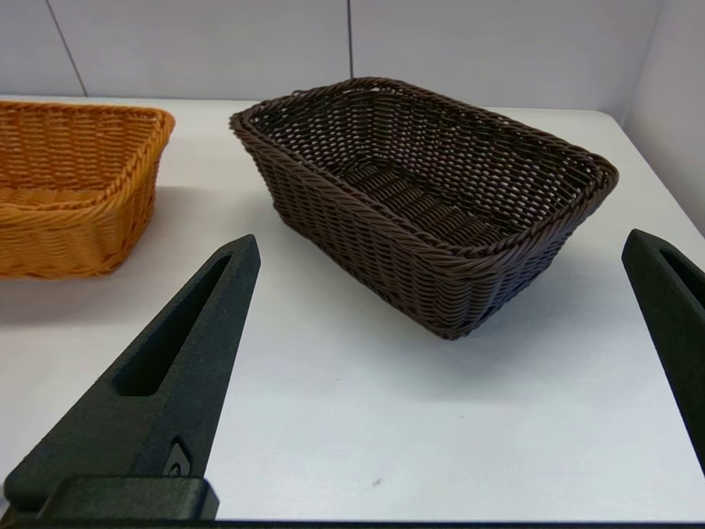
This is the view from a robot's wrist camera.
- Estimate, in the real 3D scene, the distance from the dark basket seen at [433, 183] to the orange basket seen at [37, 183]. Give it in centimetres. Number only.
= 40.9
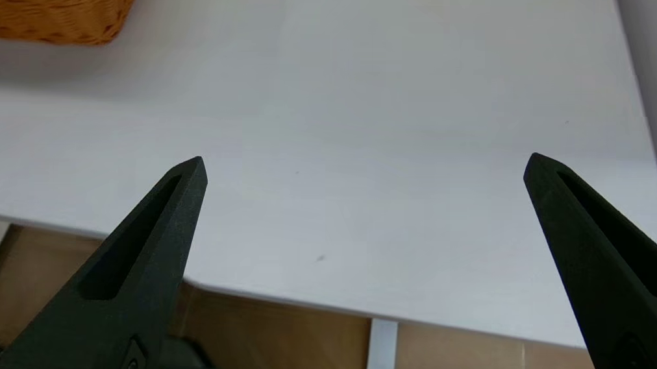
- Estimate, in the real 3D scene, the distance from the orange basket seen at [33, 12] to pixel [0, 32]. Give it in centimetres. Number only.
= 6.9
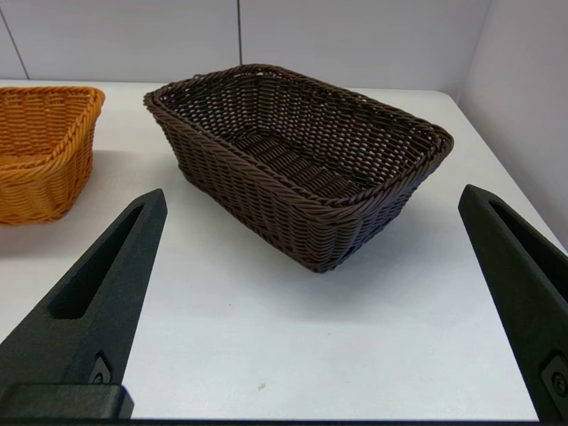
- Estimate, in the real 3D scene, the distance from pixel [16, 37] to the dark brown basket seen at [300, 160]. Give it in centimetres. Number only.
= 59.0
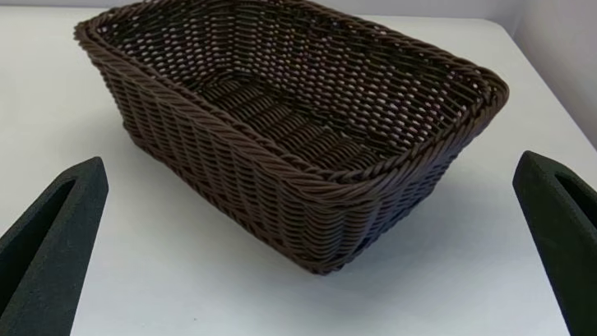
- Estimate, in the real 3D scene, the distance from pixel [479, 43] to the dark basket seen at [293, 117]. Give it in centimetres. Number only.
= 28.4
